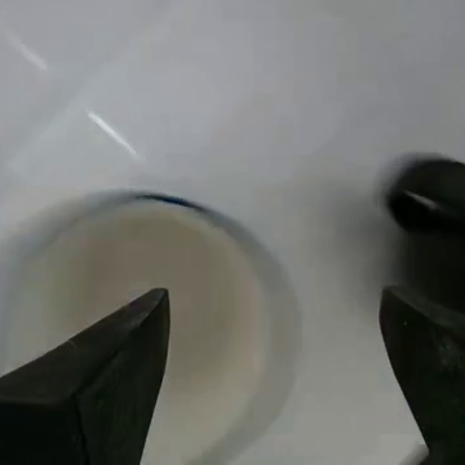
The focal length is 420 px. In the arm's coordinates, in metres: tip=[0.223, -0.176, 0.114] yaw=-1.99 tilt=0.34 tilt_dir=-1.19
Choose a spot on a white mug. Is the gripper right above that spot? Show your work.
White mug: pixel (194, 317)
Where the gripper would land: (204, 251)
Error right in the image ≈ -0.006 m
Error up in the image ≈ -0.034 m
Image right, in the arm's axes = (cos(yaw), sin(yaw)) = (cos(-1.99), sin(-1.99)) = (-0.407, -0.913)
Image up, in the arm's axes = (-sin(yaw), cos(yaw)) = (0.913, -0.407)
Move = error right × image right + error up × image up = -0.006 × (-0.407, -0.913) + (-0.034) × (0.913, -0.407) = (-0.029, 0.019) m
Target = tip + move = (0.223, -0.176) + (-0.029, 0.019) = (0.194, -0.157) m
Distance to move = √((-0.029)² + 0.019²) = 0.035 m
Lined up (within 0.02 m)? 0.035 ≥ 0.02, so no
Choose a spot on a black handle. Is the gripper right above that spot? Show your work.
Black handle: pixel (452, 194)
Where the gripper would land: (204, 251)
Error right in the image ≈ 0.080 m
Error up in the image ≈ 0.030 m
Image right, in the arm's axes = (cos(yaw), sin(yaw)) = (cos(-1.99), sin(-1.99)) = (-0.407, -0.913)
Image up, in the arm's axes = (-sin(yaw), cos(yaw)) = (0.913, -0.407)
Move = error right × image right + error up × image up = 0.080 × (-0.407, -0.913) + 0.030 × (0.913, -0.407) = (-0.005, -0.085) m
Target = tip + move = (0.223, -0.176) + (-0.005, -0.085) = (0.218, -0.261) m
Distance to move = √((-0.005)² + (-0.085)²) = 0.085 m
Lined up (within 0.02 m)? 0.085 ≥ 0.02, so no
